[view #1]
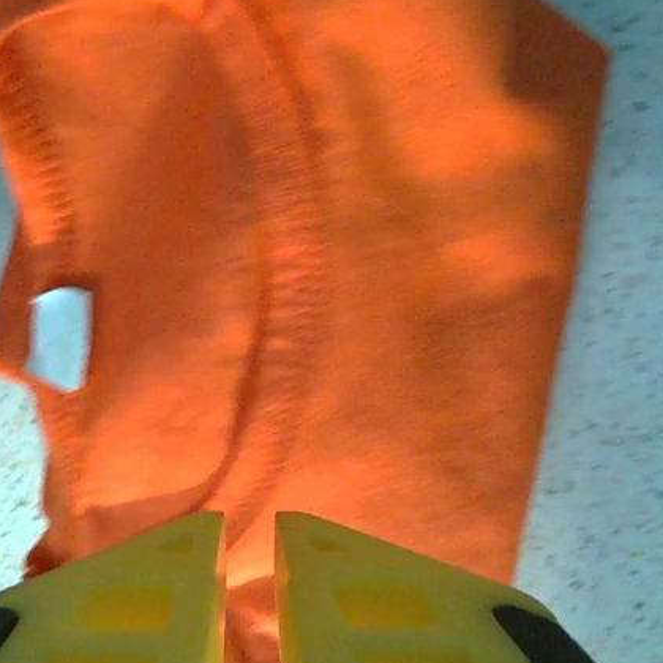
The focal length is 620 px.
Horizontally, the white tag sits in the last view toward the left.
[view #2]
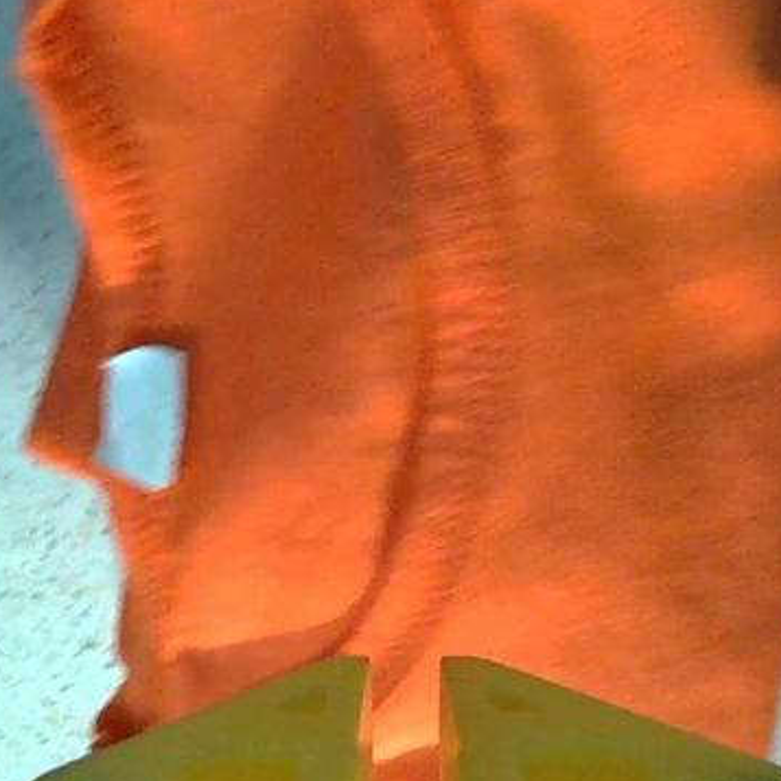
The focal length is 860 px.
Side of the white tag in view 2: left.
